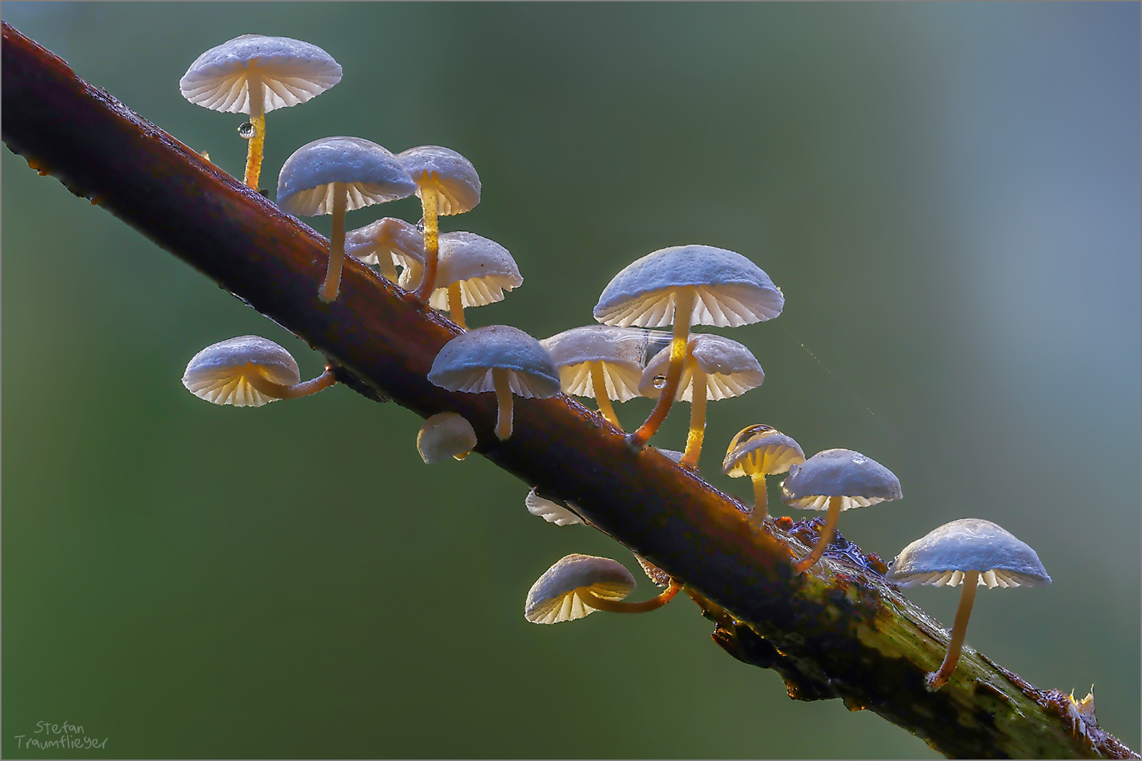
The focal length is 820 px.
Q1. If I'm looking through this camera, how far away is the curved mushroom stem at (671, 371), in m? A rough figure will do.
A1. Estimated at 0.06 m.

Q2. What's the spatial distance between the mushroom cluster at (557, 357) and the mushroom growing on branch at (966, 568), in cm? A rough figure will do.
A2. 3 cm

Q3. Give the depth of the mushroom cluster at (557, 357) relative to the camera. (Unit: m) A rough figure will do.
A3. The depth is 0.06 m.

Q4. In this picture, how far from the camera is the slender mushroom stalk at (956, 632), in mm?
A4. The camera is 57 mm from the slender mushroom stalk at (956, 632).

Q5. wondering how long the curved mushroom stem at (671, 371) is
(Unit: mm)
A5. around 11 mm

